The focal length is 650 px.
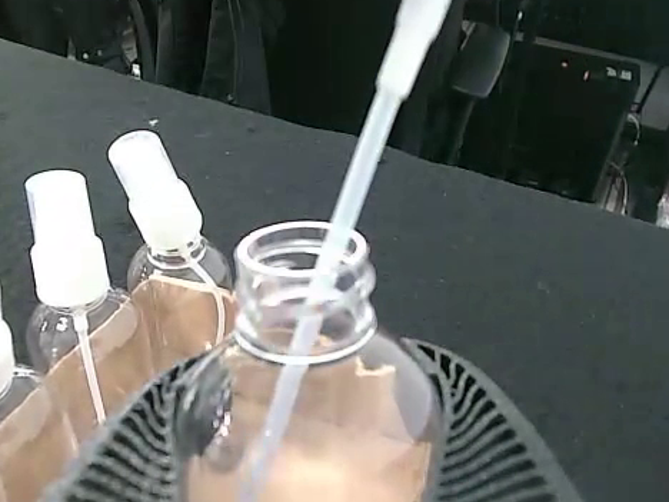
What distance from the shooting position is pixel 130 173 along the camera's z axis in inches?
8.23

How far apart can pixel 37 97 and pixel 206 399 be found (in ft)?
1.520

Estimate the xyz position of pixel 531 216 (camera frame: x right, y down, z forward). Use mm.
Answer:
(128, -22, 420)

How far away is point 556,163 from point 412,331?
4.797 feet

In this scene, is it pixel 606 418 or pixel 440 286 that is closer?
pixel 606 418

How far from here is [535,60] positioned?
1562 mm

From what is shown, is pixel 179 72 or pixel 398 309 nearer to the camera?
pixel 398 309

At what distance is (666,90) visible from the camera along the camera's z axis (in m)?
1.557

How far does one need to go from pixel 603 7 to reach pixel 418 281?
1407 millimetres

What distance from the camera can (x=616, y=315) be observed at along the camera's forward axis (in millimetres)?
359

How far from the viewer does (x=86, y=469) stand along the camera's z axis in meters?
0.091

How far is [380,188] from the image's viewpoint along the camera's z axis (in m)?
0.435

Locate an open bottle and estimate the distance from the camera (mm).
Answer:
(309,484), 102 mm

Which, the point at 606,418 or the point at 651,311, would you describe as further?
the point at 651,311

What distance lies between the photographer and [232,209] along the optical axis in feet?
1.326

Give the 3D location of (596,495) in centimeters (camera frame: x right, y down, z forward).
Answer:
(11.3, 10.6, 27.9)

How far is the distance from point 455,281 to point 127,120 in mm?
270

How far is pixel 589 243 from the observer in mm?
403
